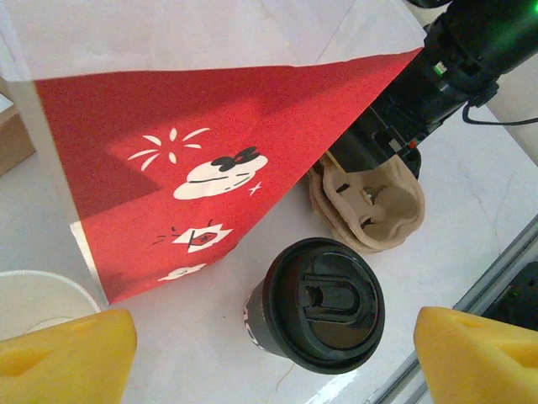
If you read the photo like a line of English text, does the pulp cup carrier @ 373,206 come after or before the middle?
after

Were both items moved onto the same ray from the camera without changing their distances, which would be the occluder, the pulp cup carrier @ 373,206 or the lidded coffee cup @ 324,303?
the lidded coffee cup

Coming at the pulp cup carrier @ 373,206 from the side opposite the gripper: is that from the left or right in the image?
right

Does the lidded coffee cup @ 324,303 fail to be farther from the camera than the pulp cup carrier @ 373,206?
yes

